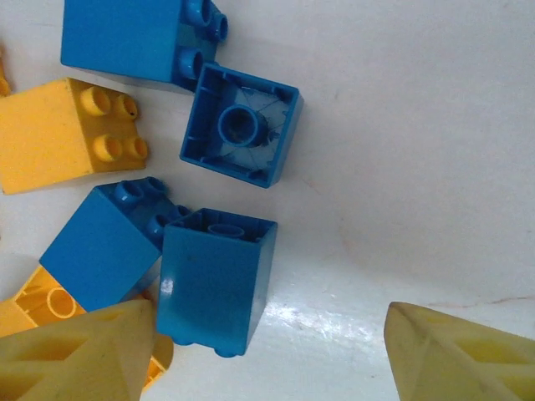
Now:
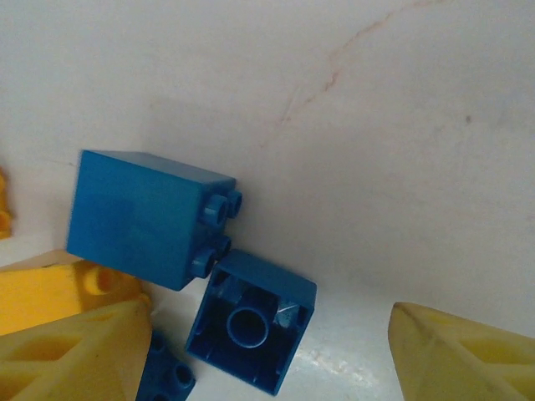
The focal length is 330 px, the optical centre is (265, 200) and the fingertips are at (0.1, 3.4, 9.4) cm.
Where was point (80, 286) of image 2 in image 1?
[78, 99]
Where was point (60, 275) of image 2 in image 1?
[58, 88]
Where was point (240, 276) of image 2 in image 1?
[228, 71]
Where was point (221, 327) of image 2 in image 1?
[214, 132]
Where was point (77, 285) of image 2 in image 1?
[75, 97]
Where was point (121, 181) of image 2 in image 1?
out of view
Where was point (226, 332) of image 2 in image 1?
[218, 132]
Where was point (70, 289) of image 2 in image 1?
[69, 101]
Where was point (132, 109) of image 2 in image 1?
out of view
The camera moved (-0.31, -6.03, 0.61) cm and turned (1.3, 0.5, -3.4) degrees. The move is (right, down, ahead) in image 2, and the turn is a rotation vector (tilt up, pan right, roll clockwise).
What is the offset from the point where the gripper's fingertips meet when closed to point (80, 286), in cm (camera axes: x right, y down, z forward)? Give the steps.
Same point in image 1: (78, 99)
Lens distortion: small
With the camera's turn undone = (78, 99) rotated by (-1.3, -0.5, 3.4) degrees = (82, 96)
Disparity in y = 96 − 286 = -190 px
Pixels from centre = 96 − 200 = -104 px
Depth = (focal length × move down − pixels from centre × move ahead) / disparity = (330 × (-6.03) − (-104) × 0.61) / (-190) = (-1989.9 − (-63.44)) / (-190) = -1926.46 / (-190) = 10.1 cm
Right of the camera = (x − centre x) × depth / focal length = (80 − 265) × 10.1 / 330 = -5.7 cm
Down from the camera = (y − centre y) × depth / focal length = (286 − 200) × 10.1 / 330 = 2.6 cm
From the fingertips = (right, down, depth) − fingertips = (-5.7, 2.6, 10.1) − (0.1, 3.4, 9.4) = (-5.8, -0.8, 0.7) cm
If I closed now, would that point be between the fingertips? no
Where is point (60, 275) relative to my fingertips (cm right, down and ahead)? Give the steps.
Same point in image 1: (58, 88)
Lens distortion: small
With the camera's turn undone = (58, 88) rotated by (-1.3, -0.5, 3.4) degrees = (62, 84)
Disparity in y = 84 − 275 = -191 px
Pixels from centre = 84 − 200 = -116 px
Depth = (focal length × move down − pixels from centre × move ahead) / disparity = (330 × (-6.03) − (-116) × 0.61) / (-191) = (-1989.9 − (-70.76)) / (-191) = -1919.14 / (-191) = 10.0 cm
Right of the camera = (x − centre x) × depth / focal length = (60 − 265) × 10.0 / 330 = -6.2 cm
Down from the camera = (y − centre y) × depth / focal length = (275 − 200) × 10.0 / 330 = 2.3 cm
From the fingertips = (right, down, depth) − fingertips = (-6.2, 2.3, 10.0) − (0.1, 3.4, 9.4) = (-6.3, -1.1, 0.6) cm
If I closed now, would that point be between the fingertips? no
